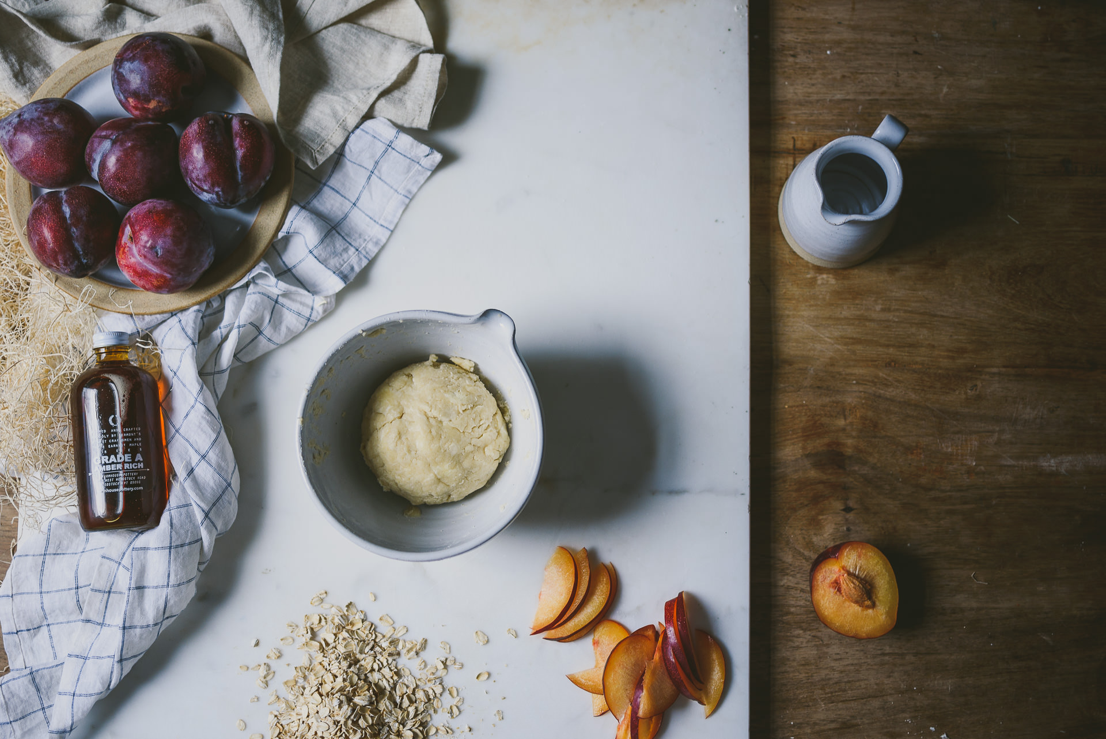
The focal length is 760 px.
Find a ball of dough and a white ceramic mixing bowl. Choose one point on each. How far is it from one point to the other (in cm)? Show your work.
Ball of dough: pixel (432, 433), depth ≈ 49.6 cm
White ceramic mixing bowl: pixel (344, 434), depth ≈ 52.0 cm
Gap in the image plane ≈ 6.4 cm
Depth gap = 52.0 - 49.6 = 2.4 cm
Straight-line distance = √(gap in the image plane² + depth gap²) = √(6.4² + 2.4²) = 6.8 cm
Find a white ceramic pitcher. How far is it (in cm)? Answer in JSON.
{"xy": [844, 197], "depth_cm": 58.7}
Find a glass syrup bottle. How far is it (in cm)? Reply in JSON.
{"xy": [118, 440], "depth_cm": 51.0}
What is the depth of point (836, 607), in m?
0.556
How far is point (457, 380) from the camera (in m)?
0.509
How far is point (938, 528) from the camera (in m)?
0.590
